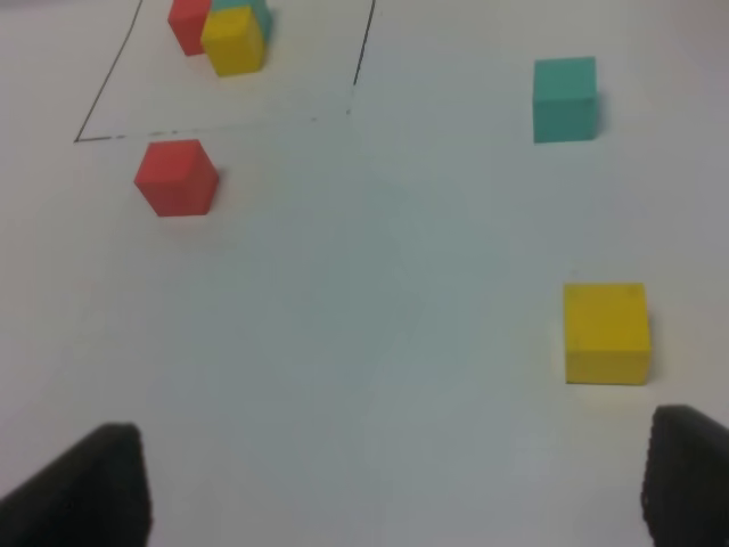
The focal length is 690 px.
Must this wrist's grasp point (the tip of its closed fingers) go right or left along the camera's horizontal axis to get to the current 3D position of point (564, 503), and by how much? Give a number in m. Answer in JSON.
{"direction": "right", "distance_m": 0.089}

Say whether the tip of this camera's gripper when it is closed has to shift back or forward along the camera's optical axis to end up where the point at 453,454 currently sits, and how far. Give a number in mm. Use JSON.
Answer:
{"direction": "forward", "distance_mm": 226}

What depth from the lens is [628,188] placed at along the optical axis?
42.9cm

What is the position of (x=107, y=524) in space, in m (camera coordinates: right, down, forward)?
(-0.038, 0.037, 0.103)

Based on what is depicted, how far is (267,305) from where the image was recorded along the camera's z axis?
16.64 inches

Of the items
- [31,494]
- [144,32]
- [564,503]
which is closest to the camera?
[31,494]

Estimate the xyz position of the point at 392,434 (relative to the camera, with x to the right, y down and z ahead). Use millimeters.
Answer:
(13, 83, 358)

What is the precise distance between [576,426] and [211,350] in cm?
20.8

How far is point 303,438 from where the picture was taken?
1.198 feet

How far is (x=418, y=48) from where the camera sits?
0.551 meters

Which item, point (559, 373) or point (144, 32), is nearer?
point (559, 373)

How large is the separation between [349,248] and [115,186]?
194 mm

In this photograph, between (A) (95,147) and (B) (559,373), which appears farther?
(A) (95,147)

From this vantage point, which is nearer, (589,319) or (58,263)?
(589,319)

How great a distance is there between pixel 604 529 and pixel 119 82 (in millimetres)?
504

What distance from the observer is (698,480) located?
0.334ft

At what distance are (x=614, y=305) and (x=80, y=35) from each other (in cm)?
54.8

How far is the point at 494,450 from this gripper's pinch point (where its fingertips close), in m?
0.239

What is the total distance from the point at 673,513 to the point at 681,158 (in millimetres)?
374

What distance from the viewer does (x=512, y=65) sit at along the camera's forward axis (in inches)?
20.39

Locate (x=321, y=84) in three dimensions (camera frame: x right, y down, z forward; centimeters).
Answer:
(-3.5, -14.8, 54.4)

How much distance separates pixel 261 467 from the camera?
1.179 ft

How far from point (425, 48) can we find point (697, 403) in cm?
33.9

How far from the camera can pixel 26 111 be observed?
588 millimetres

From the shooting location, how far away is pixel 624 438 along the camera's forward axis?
33.7 cm

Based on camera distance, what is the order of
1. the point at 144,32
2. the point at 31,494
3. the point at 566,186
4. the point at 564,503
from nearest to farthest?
the point at 31,494 < the point at 564,503 < the point at 566,186 < the point at 144,32

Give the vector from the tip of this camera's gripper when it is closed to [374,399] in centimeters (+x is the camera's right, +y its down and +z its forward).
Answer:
(0.1, 3.7, 25.2)
